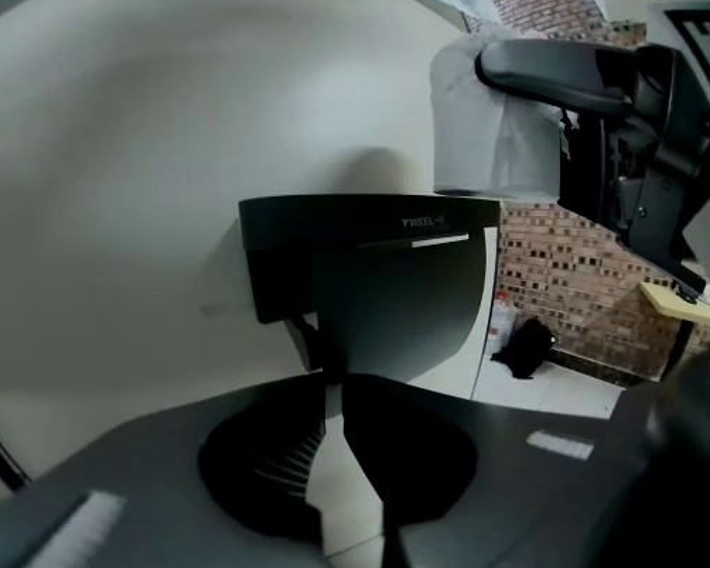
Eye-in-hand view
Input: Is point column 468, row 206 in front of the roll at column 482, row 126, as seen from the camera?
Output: No.
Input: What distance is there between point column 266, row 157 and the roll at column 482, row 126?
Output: 154 mm.
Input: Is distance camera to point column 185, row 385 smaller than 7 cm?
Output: No.
